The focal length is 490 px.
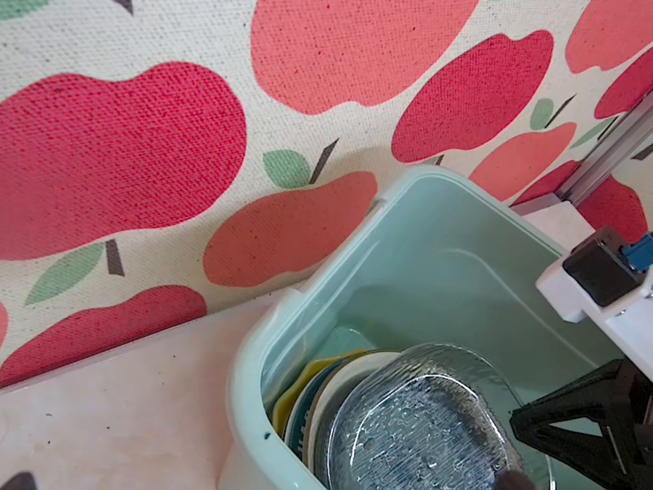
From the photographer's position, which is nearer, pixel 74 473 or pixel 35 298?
pixel 35 298

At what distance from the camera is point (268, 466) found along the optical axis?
0.697ft

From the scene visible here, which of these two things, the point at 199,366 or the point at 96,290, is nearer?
the point at 96,290

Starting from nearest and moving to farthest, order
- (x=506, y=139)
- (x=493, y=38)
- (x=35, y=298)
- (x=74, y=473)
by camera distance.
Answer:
(x=35, y=298) → (x=74, y=473) → (x=493, y=38) → (x=506, y=139)

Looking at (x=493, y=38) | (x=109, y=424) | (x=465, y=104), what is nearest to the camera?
(x=109, y=424)

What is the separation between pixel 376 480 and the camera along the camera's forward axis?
0.377 meters

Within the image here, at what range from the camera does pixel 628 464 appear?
0.988 feet

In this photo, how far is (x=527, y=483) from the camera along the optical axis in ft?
0.303

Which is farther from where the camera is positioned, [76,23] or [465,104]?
[465,104]

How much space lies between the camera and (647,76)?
2.126ft

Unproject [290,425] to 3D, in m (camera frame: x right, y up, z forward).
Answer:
(-0.030, -0.129, 0.381)

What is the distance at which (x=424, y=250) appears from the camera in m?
0.412

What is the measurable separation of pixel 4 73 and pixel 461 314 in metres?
0.366

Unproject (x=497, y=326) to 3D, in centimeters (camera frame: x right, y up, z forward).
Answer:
(13.4, -6.0, 41.6)

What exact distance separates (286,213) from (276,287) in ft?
0.378

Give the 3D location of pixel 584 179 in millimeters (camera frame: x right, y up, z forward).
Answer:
(382, 95, 782)

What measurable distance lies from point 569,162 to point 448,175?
0.458m

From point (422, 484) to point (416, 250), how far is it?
16.6 centimetres

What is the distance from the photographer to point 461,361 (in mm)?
452

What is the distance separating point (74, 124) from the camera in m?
0.241

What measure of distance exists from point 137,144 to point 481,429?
337mm

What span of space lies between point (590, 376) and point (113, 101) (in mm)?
333

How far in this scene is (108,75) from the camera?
233 mm
